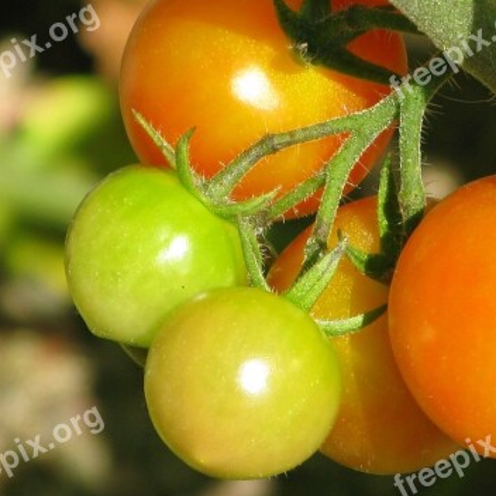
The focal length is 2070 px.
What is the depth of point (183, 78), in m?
0.23
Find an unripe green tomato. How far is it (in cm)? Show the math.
Position in the image: (243, 383)
Opposite edges: (151, 347), (333, 422)
Apparent span = √((333 − 151)² + (422 − 347)²) = 197 px
Physical span ≈ 2.0 cm
Depth = focal length × physical span / apparent span = 2070 × 2.0 / 197 = 21.0 cm
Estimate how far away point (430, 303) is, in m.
0.21
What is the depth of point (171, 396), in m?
0.21
